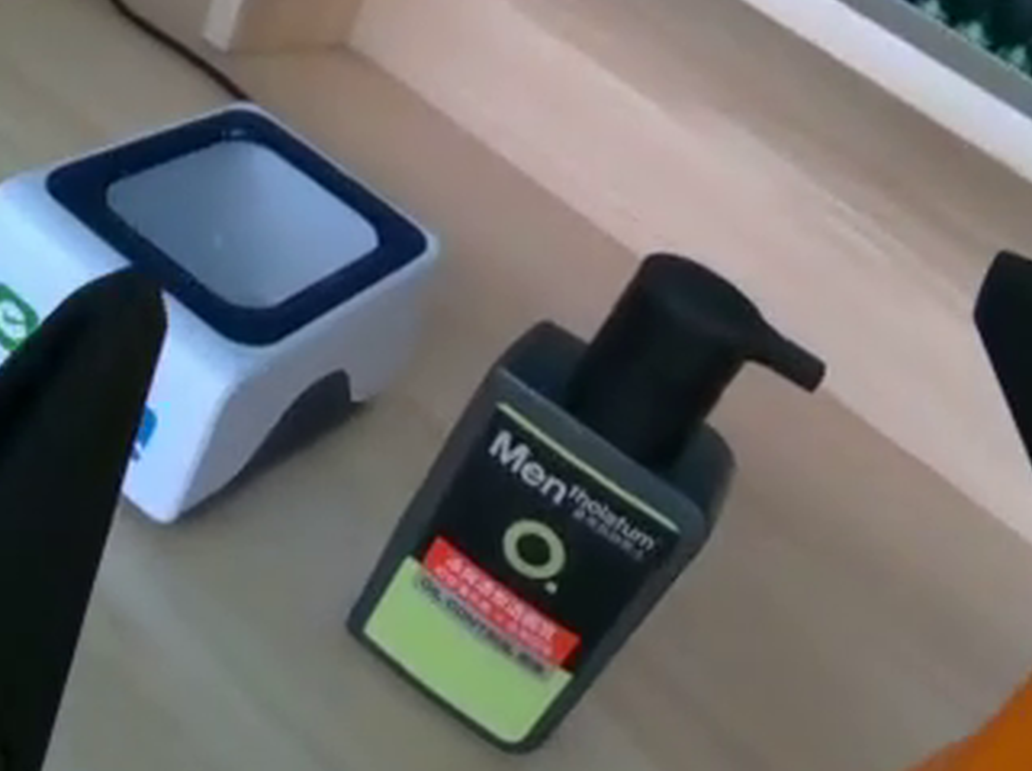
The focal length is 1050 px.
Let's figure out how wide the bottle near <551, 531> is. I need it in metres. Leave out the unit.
0.060
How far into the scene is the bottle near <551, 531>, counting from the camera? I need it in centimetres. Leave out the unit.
24.3
